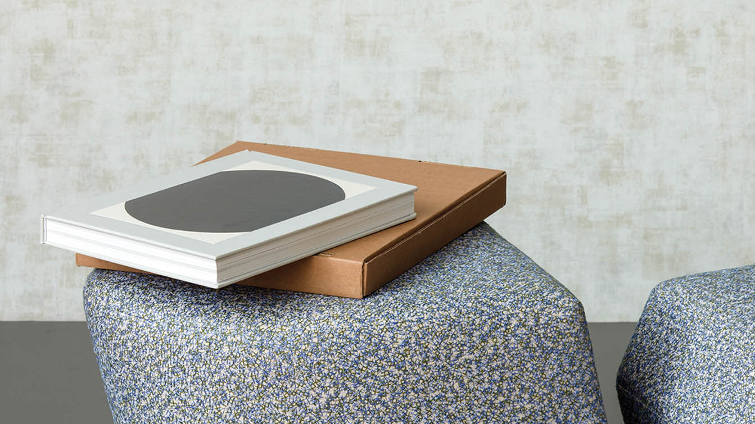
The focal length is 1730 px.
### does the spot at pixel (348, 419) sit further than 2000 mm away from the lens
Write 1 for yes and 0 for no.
0

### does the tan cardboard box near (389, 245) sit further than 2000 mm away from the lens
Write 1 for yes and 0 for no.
0

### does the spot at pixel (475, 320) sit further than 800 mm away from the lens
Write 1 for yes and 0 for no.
1

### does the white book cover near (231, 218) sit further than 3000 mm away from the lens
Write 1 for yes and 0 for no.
0

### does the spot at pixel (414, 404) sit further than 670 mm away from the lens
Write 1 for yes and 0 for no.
1

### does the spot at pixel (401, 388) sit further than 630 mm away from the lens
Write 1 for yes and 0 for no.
1

